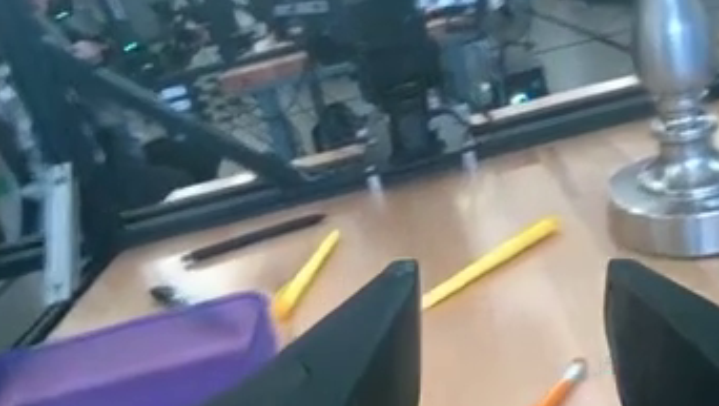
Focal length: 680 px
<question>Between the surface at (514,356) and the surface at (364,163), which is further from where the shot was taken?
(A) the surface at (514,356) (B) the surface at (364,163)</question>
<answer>B</answer>
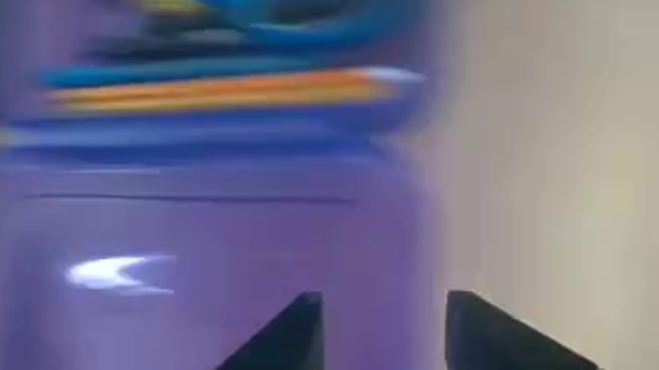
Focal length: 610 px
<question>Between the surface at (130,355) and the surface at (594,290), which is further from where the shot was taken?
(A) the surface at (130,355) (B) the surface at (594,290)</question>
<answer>A</answer>
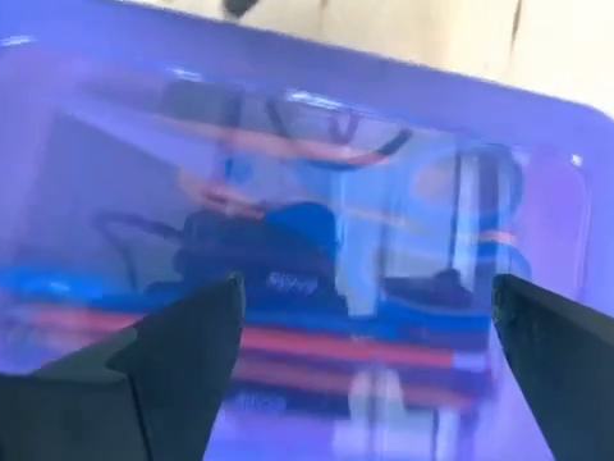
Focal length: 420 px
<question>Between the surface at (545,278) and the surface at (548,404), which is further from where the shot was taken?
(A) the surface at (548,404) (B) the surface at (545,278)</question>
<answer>B</answer>
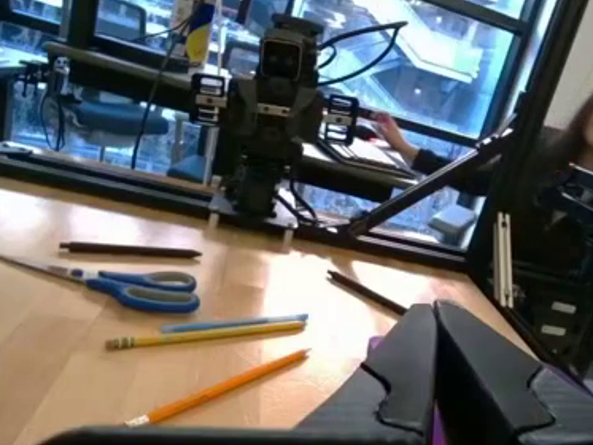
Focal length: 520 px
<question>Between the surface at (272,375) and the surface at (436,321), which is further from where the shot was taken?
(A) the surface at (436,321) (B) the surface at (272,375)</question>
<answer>B</answer>
